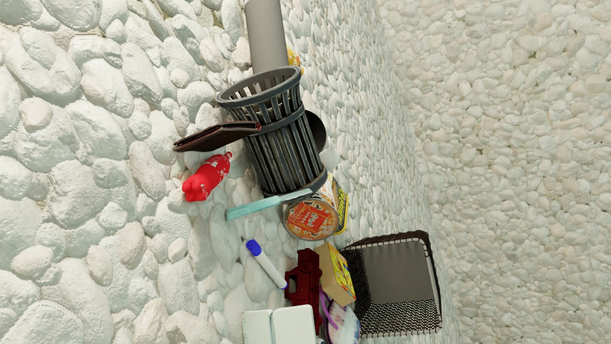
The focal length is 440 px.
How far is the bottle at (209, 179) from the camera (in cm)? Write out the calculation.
Edges: (185, 199), (232, 154)
True size parallel to the image plane ~ 10.8 cm
Size in pixels = sqrt((232 - 185)**2 + (199 - 154)**2) = 65 px
Depth = focal length * true size / size in pixels = 440 * 10.8 / 65 = 73.1 cm
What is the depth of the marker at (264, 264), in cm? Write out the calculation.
Edges: (248, 240), (285, 289)
True size parallel to the image plane ~ 11.9 cm
Size in pixels = sqrt((285 - 248)**2 + (289 - 240)**2) = 61 px
Depth = focal length * true size / size in pixels = 440 * 11.9 / 61 = 85.8 cm
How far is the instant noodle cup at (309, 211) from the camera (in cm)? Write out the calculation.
Edges: (284, 226), (333, 194)
True size parallel to the image plane ~ 13.3 cm
Size in pixels = sqrt((333 - 284)**2 + (226 - 194)**2) = 59 px
Depth = focal length * true size / size in pixels = 440 * 13.3 / 59 = 99.2 cm
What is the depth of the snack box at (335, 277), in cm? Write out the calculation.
Edges: (326, 242), (343, 306)
True size parallel to the image plane ~ 15.9 cm
Size in pixels = sqrt((343 - 326)**2 + (306 - 242)**2) = 66 px
Depth = focal length * true size / size in pixels = 440 * 15.9 / 66 = 106.0 cm
